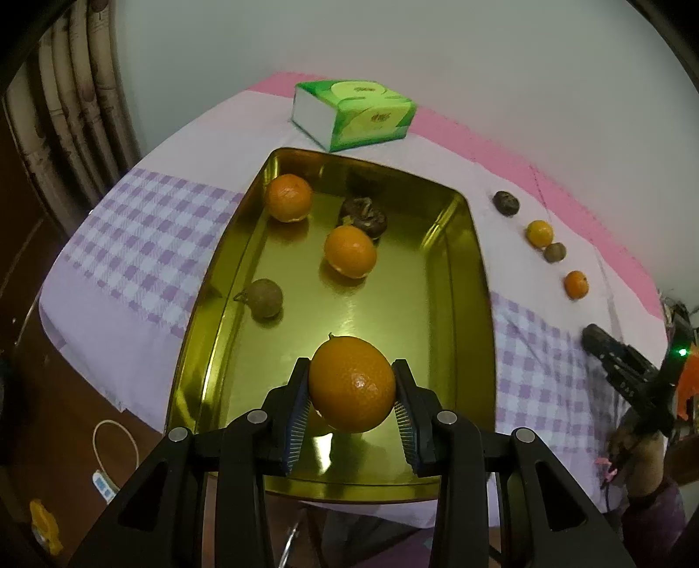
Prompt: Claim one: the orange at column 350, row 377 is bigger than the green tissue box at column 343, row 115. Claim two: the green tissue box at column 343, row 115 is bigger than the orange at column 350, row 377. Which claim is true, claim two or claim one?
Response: Claim two.

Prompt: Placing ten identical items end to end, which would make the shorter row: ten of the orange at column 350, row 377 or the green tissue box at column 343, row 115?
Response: The orange.

